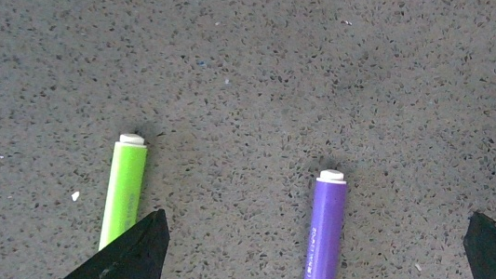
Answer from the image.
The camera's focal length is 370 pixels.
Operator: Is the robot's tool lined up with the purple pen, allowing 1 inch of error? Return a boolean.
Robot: false
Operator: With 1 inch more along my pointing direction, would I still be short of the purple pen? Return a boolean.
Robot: true
